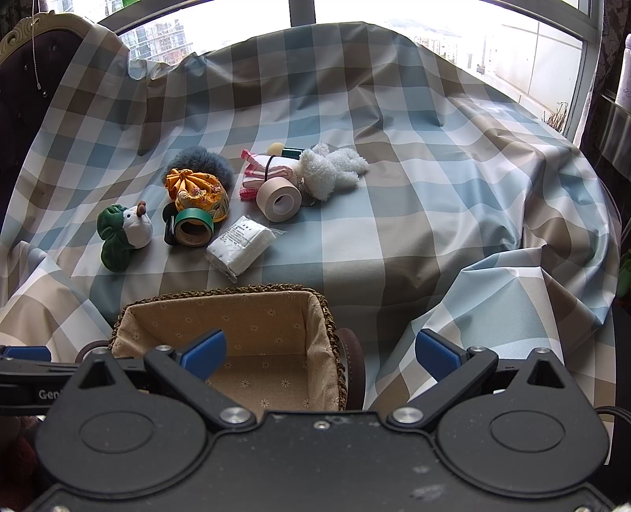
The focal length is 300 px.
Query: To push the beige tape roll @ (279, 199) away from the green plush toy, which side of the beige tape roll @ (279, 199) does my hand go on, left or right, from the camera's view?
Result: left
Query: If I flick the green plush toy sideways toward whichever left-or-right border of the image is farthest, does it go left or right?
Result: right
Query: Answer false or true: the white fluffy plush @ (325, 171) is to the left of the green tape roll @ (193, 228).
Result: false
